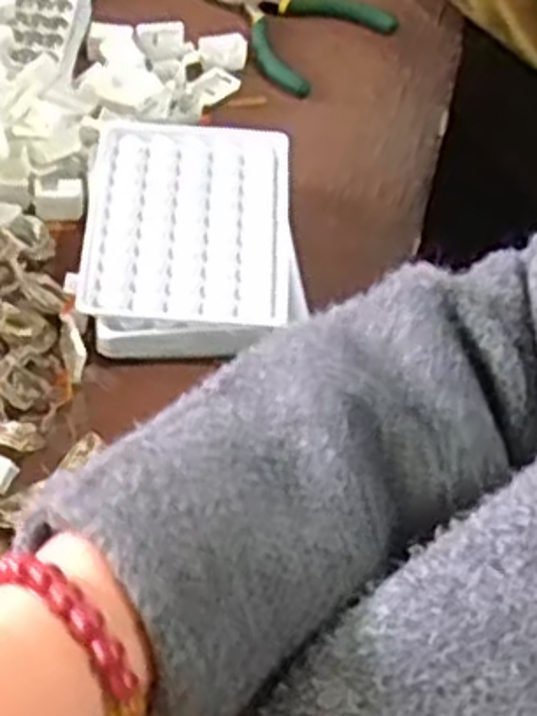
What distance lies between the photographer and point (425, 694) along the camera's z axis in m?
0.247

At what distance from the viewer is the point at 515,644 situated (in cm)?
23.5

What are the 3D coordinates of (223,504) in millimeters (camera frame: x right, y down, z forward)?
(-11, 36, 262)

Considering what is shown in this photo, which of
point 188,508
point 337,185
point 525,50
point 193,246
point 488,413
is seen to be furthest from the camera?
point 525,50

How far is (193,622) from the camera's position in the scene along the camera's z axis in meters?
0.244

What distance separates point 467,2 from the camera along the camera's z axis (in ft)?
2.385

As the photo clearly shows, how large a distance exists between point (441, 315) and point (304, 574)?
9.5cm

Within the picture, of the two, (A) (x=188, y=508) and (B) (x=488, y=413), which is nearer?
(A) (x=188, y=508)

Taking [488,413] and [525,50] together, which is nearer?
[488,413]

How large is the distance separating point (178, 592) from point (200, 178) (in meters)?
0.345

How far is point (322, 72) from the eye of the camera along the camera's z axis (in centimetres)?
66.3

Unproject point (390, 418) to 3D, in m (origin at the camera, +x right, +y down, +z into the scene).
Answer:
(0.033, 0.017, 0.298)

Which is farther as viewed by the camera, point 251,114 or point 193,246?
point 251,114

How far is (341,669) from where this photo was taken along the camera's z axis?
25.7 centimetres

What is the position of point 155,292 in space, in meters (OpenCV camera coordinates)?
(-0.053, -0.030, 0.501)

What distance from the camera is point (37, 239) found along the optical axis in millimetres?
544

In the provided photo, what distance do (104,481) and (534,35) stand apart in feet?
1.709

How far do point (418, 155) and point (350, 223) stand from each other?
69 mm

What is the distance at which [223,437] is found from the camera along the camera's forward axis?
0.284 m

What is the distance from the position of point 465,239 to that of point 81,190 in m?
0.452

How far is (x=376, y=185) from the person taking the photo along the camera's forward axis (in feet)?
2.008

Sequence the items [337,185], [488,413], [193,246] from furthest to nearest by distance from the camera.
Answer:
[337,185] > [193,246] > [488,413]

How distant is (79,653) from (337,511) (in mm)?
79
